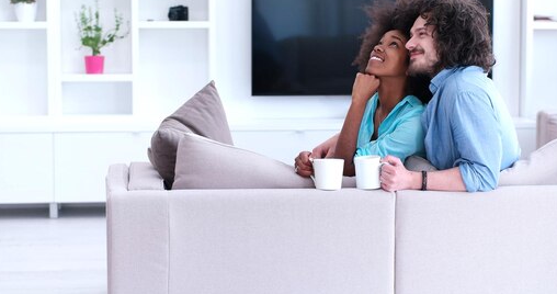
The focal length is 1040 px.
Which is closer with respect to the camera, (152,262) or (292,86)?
(152,262)

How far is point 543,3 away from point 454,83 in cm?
391

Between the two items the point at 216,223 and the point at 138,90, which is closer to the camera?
the point at 216,223

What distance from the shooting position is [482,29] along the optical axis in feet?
9.43

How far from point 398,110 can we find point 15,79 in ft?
11.9

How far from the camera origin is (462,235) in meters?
2.65

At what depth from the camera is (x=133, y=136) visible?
576cm

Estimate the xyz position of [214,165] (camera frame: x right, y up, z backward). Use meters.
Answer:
(-0.17, -0.05, -2.67)

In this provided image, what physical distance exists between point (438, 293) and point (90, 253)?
2.52 m

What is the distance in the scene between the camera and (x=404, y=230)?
2641mm

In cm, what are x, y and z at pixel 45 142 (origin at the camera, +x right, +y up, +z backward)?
(-128, 3, -572)

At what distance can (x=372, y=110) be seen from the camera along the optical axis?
3368 millimetres

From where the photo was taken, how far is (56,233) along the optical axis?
5.39m

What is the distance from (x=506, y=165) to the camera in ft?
9.41

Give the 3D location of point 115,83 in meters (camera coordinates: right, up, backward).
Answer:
(-0.97, 0.38, -6.21)

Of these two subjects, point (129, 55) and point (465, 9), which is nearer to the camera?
point (465, 9)

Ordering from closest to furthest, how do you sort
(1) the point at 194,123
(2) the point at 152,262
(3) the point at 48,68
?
(2) the point at 152,262 → (1) the point at 194,123 → (3) the point at 48,68

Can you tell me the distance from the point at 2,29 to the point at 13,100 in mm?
424

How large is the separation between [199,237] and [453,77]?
810 mm

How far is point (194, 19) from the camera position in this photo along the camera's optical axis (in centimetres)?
616

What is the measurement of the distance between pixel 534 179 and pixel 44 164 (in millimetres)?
3557

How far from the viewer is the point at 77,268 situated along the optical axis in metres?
4.50

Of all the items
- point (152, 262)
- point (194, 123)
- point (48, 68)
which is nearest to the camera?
point (152, 262)
